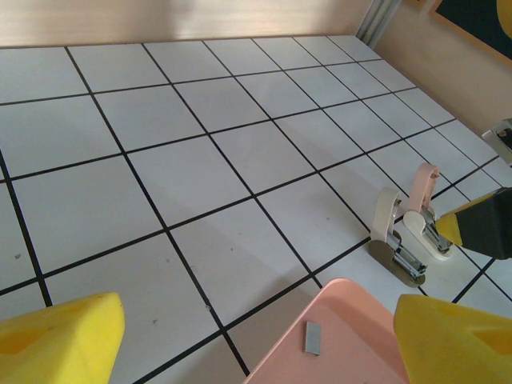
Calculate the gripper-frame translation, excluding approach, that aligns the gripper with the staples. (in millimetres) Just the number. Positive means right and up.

45, -146

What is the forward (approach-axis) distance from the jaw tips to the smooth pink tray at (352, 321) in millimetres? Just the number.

126

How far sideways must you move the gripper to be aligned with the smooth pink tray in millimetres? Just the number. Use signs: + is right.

82

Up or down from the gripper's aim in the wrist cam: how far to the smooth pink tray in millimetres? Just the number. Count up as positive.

-146

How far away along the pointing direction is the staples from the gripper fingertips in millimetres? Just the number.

107

